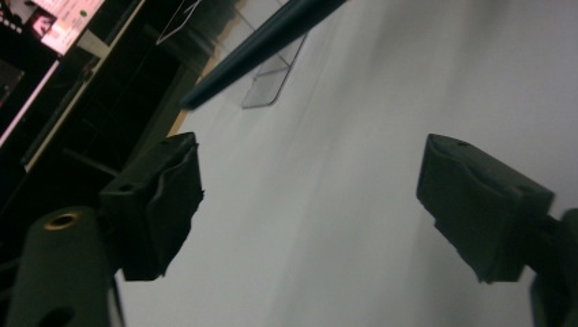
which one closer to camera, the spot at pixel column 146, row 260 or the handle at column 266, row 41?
the spot at pixel column 146, row 260
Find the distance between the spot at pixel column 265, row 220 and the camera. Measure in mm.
roughly 209 mm
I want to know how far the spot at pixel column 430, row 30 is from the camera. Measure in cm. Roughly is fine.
roughly 19 cm
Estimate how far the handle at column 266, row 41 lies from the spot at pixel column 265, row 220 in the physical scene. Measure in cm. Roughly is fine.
roughly 12 cm
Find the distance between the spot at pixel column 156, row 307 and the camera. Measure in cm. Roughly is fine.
roughly 25 cm
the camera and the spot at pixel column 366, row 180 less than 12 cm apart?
no
